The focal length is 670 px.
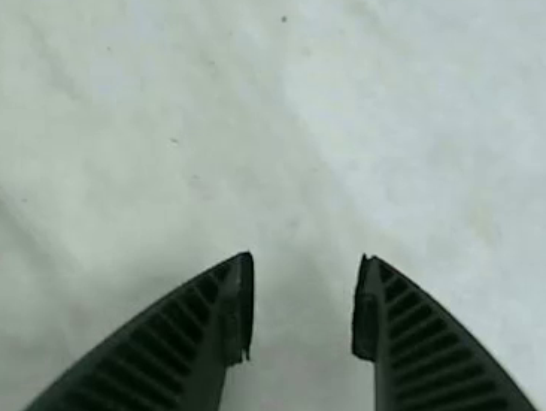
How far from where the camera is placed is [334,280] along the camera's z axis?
5.88 inches

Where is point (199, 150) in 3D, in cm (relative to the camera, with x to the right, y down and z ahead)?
(-1.7, -1.3, 15.6)

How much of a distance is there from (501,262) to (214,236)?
0.211 ft

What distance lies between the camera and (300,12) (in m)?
0.159

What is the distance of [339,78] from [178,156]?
42mm

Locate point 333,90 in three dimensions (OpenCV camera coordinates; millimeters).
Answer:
(14, -27, 155)

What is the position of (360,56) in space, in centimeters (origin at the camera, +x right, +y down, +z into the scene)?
(2.0, -3.5, 15.6)

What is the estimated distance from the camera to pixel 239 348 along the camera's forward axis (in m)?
0.126

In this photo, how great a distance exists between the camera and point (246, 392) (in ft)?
0.484

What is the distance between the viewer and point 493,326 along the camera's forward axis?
0.144 metres

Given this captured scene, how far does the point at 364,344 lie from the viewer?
0.401 feet

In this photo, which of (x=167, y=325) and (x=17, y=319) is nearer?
(x=167, y=325)

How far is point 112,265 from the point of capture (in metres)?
0.154

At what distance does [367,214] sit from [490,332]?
3.7 cm

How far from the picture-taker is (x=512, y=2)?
0.508 feet

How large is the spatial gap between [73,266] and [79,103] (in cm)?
3.8

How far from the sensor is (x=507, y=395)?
94mm

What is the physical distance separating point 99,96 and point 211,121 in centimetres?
2.7

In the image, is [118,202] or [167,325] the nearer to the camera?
[167,325]

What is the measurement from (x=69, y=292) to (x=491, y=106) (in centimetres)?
10.5
